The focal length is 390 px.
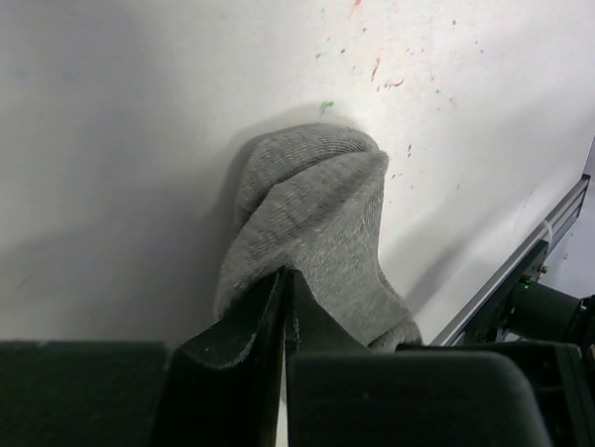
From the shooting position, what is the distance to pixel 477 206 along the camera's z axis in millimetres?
291

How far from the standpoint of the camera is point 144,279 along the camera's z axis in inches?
4.48

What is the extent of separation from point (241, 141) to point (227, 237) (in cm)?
3.2

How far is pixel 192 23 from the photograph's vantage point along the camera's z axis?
100 millimetres

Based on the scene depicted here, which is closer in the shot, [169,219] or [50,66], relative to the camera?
[50,66]

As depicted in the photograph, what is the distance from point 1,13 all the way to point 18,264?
5.2cm

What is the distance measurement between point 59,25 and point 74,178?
0.107ft

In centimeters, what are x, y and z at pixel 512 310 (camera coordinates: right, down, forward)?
(22.9, 9.2, 40.7)

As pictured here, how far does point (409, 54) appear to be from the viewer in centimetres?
16.8

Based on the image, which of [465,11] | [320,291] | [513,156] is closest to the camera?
[320,291]

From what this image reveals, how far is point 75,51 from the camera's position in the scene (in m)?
0.08

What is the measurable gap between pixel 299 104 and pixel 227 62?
0.106ft

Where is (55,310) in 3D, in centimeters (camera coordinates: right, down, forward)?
(-6.2, 2.2, 9.9)

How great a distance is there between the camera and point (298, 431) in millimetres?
30

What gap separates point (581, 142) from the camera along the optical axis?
477 mm

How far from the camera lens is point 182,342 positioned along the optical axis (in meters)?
0.13

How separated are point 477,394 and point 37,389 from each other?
0.120 ft

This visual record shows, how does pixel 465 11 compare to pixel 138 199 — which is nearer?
pixel 138 199

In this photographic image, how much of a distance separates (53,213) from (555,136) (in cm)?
43.8

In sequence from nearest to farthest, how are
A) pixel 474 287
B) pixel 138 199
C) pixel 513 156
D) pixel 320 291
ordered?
pixel 138 199
pixel 320 291
pixel 513 156
pixel 474 287

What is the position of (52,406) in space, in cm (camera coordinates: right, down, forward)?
(-2.0, 1.5, 3.1)

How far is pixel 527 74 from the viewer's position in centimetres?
27.2

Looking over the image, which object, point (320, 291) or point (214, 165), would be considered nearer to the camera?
point (214, 165)
